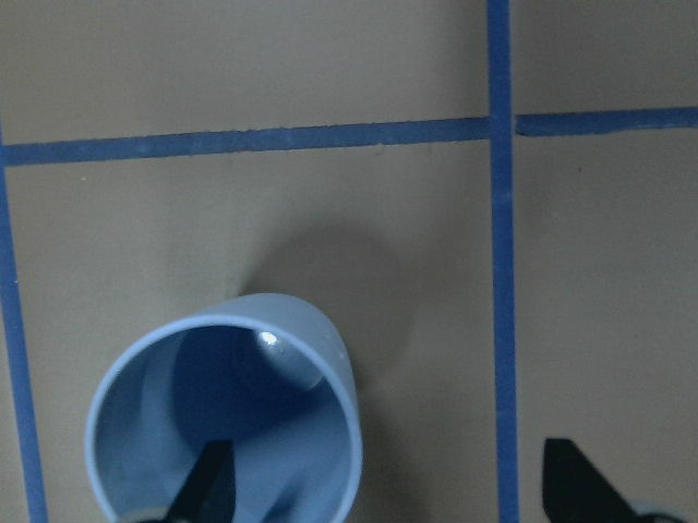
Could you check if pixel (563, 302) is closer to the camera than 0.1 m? No
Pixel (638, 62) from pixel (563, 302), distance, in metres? Roughly 0.112 m
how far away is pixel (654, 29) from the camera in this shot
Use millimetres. Roughly 221 mm
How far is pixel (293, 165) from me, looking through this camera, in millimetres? Roughly 232 mm
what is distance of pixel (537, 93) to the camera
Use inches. Roughly 8.9 in
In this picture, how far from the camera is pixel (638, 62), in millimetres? Roughly 223 mm
